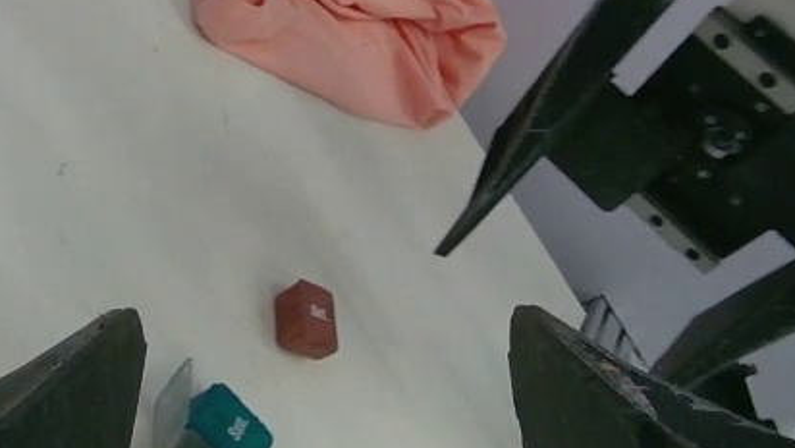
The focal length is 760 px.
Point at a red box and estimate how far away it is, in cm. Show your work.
Location: (307, 333)
Opposite edges: (302, 280), (308, 355)
Span in the image = √((308 − 302)² + (355 − 280)²) = 75 px
Physical span ≈ 4.1 cm
Distance from the camera = focal length × physical span ÷ span in the image = 760 × 4.1 ÷ 75 = 41.5 cm
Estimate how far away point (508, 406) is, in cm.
56.5
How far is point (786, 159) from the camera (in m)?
0.253
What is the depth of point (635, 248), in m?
0.804
